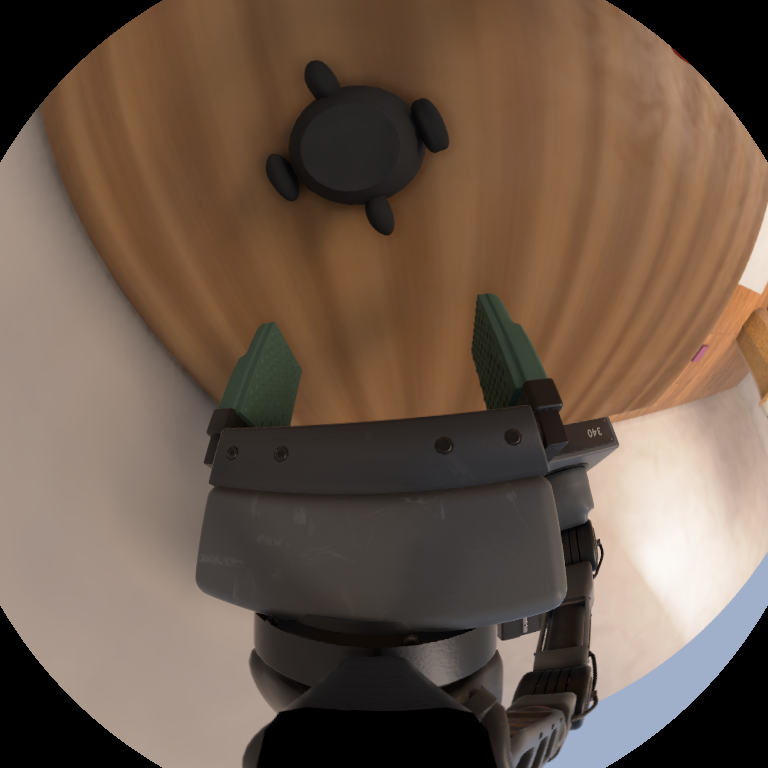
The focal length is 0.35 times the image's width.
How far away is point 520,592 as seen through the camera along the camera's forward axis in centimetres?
3.8

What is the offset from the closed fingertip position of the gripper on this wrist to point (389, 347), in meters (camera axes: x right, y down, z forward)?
(0.007, -0.001, 0.056)

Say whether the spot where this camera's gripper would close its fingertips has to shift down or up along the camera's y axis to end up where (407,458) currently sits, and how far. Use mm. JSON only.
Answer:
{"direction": "down", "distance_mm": 42}

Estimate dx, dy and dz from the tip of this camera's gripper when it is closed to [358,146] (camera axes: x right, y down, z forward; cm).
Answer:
(-0.5, -5.1, -6.9)

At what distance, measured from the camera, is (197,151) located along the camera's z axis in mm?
70

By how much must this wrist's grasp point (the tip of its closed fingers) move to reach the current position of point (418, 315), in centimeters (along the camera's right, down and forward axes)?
(2.5, -1.9, 3.3)

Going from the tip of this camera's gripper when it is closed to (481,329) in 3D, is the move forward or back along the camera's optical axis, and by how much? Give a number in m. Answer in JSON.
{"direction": "back", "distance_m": 0.019}

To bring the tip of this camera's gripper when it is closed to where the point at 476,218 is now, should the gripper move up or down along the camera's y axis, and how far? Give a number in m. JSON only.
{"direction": "up", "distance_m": 0.059}

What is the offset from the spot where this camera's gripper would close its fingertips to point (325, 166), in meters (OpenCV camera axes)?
(-0.016, -0.047, -0.064)

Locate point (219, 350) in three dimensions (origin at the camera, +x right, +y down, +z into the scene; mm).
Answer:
(-130, -26, 183)

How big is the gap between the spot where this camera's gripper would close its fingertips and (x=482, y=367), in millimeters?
52

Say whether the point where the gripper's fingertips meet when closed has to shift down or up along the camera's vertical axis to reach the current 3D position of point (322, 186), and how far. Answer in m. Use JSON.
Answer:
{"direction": "up", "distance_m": 0.043}

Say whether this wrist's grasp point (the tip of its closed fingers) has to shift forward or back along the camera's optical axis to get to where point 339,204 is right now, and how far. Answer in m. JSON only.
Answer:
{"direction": "back", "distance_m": 0.023}

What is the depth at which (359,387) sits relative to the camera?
222 millimetres

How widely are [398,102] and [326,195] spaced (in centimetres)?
4.4

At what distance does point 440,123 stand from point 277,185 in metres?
0.060

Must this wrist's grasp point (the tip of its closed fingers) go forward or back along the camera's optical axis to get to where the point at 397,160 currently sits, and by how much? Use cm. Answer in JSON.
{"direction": "back", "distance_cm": 6.4}

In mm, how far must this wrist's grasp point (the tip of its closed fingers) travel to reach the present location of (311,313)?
56

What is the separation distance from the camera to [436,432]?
6.5 cm

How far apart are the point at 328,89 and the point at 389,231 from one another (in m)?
0.060
